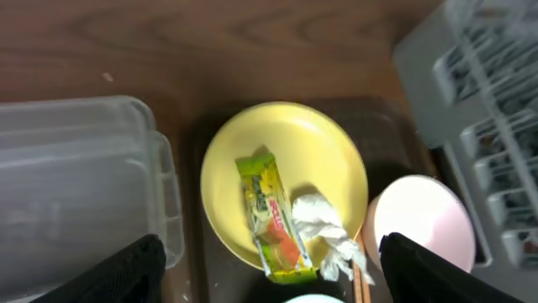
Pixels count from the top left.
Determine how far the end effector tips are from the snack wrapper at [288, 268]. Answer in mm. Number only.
184

